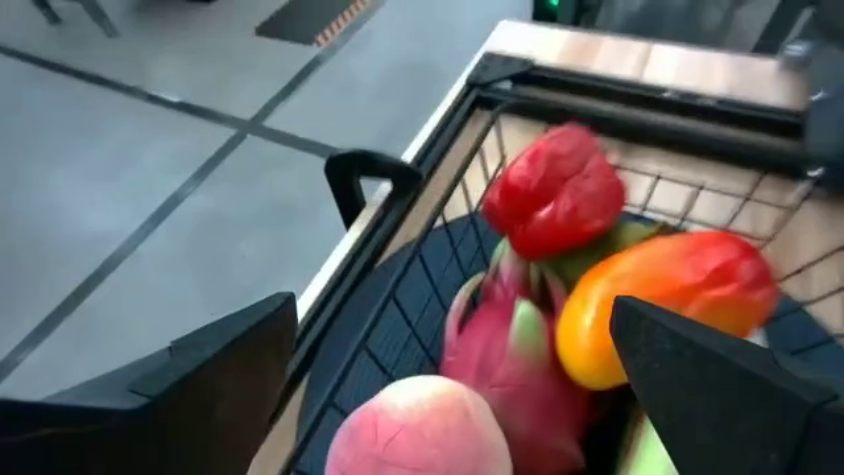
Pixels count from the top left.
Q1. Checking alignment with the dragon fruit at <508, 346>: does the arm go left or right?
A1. right

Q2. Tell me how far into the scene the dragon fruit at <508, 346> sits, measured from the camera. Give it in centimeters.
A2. 21.0

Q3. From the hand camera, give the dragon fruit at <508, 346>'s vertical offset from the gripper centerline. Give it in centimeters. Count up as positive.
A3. -6.5

